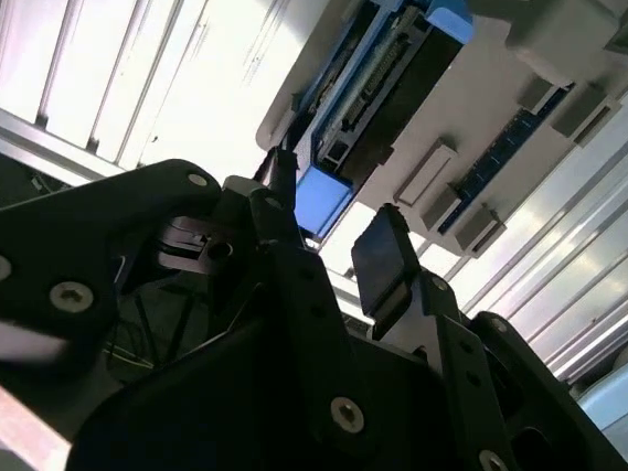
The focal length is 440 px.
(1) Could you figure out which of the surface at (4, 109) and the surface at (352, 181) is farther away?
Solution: surface at (4, 109)
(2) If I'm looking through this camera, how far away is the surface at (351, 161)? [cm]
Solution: 17.8
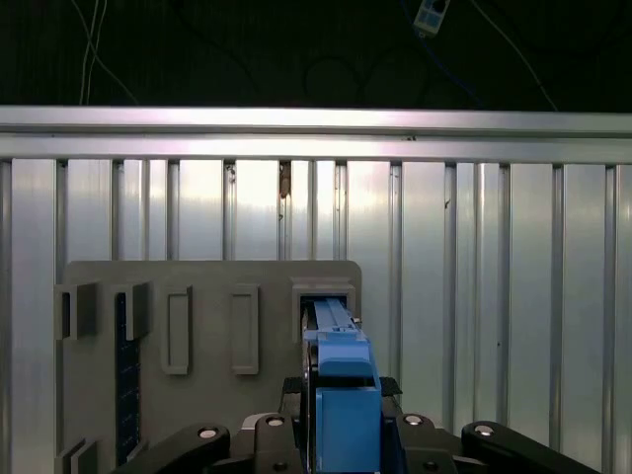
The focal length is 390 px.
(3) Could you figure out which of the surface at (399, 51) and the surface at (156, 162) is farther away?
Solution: surface at (399, 51)
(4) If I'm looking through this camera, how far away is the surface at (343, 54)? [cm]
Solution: 112.2
